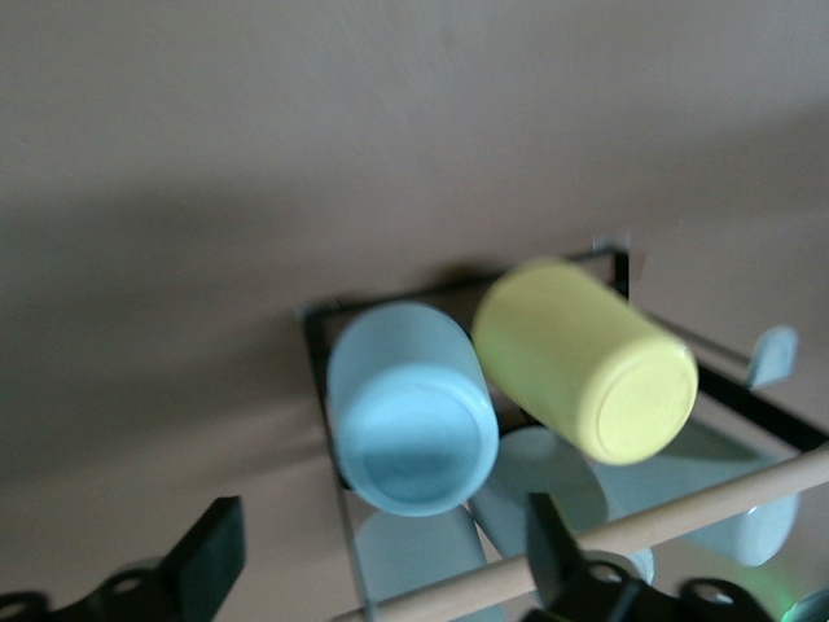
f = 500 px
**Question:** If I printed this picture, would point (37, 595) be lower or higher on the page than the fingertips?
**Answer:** Lower.

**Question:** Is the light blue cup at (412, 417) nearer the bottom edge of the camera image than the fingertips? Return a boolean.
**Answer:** False.

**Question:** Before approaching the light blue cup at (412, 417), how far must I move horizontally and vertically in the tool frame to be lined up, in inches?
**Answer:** 0.3 inches to the right, then 1.0 inches up.

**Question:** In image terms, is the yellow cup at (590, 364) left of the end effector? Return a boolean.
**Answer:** False

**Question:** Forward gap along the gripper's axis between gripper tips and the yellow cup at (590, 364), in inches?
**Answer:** 1.3 inches.

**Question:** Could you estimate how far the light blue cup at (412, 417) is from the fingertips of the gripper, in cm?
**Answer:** 3.1 centimetres.

